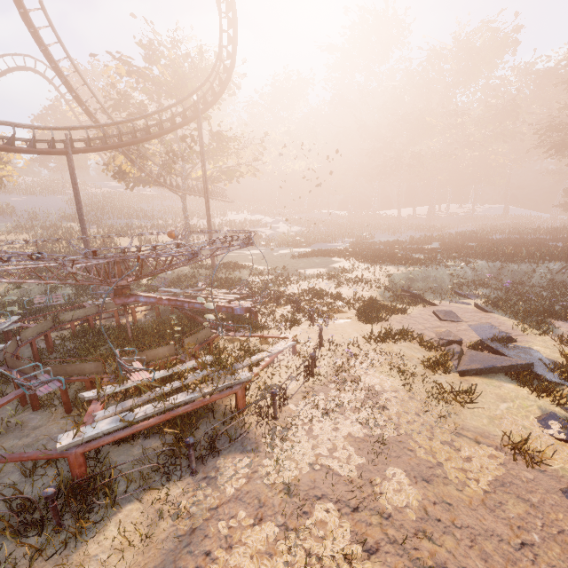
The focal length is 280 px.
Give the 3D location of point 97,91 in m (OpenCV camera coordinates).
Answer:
(-39.90, -41.04, 60.66)

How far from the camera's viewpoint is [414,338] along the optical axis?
397 inches

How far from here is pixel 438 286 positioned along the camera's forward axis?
17703mm

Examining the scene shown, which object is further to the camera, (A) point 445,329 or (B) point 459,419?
(A) point 445,329

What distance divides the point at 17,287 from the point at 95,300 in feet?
11.1

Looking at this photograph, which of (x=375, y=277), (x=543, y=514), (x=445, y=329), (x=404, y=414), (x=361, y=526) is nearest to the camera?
(x=361, y=526)

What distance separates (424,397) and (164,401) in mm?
6237

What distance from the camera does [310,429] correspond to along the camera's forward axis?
612cm

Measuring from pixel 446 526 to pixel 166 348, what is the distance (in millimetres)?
7167

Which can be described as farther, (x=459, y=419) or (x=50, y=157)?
(x=50, y=157)

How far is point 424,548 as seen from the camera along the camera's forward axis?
3.89 m

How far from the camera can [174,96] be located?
25188mm

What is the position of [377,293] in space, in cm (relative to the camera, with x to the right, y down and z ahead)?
(526, 52, 1595)

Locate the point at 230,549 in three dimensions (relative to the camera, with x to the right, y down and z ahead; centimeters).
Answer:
(-75, 371, 396)

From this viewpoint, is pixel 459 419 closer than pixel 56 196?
Yes

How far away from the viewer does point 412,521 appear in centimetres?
423

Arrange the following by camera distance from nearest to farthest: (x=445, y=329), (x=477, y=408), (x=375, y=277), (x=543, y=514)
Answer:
(x=543, y=514) → (x=477, y=408) → (x=445, y=329) → (x=375, y=277)

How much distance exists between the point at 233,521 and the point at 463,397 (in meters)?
5.88

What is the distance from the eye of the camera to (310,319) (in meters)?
12.2

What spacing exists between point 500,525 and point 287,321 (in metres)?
8.52

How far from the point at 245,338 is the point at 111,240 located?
28.8m

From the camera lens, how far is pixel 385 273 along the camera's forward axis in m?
18.6

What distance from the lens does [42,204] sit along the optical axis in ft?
151
